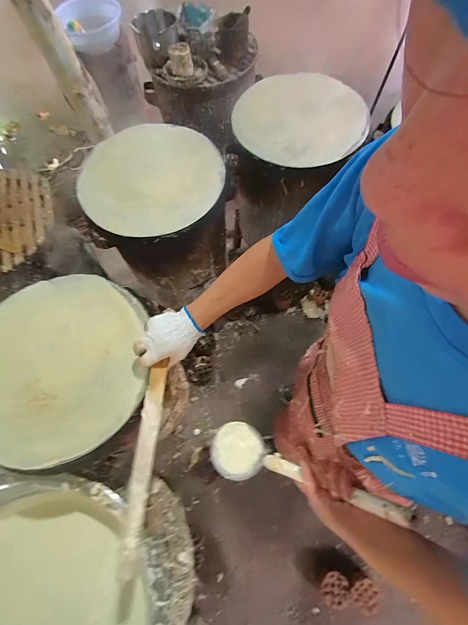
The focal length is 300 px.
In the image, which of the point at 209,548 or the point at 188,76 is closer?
the point at 188,76

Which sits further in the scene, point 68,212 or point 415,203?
point 68,212

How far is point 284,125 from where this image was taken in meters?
0.868

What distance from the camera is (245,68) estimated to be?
3.439ft

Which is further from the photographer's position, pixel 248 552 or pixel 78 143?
pixel 78 143

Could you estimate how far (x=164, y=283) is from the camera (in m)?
1.010

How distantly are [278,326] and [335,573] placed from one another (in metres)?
0.961

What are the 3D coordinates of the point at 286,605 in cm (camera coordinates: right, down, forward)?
(18.7, 104.6, 108.3)

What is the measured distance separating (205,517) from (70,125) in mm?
2594

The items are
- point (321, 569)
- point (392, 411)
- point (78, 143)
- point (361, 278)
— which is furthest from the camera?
point (78, 143)

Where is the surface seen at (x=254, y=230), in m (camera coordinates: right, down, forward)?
(0.079, -0.317, 1.178)

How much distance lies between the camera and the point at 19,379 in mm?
599

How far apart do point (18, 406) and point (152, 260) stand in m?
0.478

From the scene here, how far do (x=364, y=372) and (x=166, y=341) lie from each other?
0.354 metres

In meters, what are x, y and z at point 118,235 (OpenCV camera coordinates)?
(-0.293, -0.195, 0.771)

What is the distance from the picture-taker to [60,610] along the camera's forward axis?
664mm

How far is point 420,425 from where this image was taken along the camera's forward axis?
22.9cm

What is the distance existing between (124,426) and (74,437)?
0.089 meters

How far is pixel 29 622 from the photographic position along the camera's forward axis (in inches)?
25.52

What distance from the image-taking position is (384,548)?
353 mm

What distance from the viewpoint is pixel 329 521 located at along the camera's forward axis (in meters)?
0.390

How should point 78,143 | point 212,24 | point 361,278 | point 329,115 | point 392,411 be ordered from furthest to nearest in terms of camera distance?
1. point 78,143
2. point 212,24
3. point 329,115
4. point 361,278
5. point 392,411

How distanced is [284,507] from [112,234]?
1.182 metres
